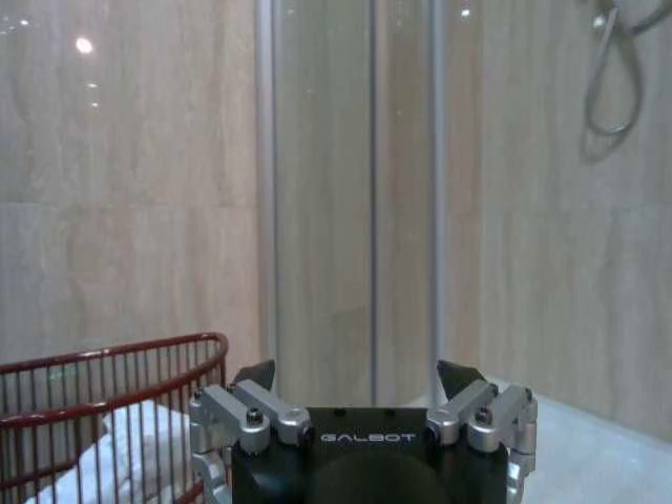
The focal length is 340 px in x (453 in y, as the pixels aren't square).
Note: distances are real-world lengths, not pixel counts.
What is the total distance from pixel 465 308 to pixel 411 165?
0.860 metres

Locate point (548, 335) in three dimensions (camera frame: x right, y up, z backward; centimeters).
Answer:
(66.7, -18.7, -108.8)

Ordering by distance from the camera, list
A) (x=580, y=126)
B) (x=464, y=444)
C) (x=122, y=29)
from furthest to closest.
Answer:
1. (x=580, y=126)
2. (x=122, y=29)
3. (x=464, y=444)

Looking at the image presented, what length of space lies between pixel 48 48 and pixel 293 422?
0.755m

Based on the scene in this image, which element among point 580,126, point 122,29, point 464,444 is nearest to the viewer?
point 464,444

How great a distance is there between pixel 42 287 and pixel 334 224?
52.5 centimetres

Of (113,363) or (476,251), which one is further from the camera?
(476,251)

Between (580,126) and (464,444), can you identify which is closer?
(464,444)

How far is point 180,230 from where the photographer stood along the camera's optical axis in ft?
2.348

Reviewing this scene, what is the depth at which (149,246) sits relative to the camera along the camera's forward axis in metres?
0.685

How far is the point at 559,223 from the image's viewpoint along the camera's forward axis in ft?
3.495

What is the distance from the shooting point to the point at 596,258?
986mm

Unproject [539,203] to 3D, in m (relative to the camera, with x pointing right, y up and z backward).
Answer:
(0.649, 0.133, -1.110)

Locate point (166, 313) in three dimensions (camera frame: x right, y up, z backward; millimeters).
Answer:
(-361, -87, -704)

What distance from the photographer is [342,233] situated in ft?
1.884

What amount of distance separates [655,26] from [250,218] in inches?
43.26

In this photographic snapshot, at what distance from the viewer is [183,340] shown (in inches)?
26.70

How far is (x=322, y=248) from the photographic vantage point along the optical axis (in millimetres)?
630

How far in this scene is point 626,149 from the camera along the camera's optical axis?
0.932m

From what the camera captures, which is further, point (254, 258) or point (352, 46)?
point (254, 258)

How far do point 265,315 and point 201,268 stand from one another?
161 millimetres

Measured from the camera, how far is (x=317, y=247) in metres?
0.645

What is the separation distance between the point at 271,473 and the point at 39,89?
2.446 ft
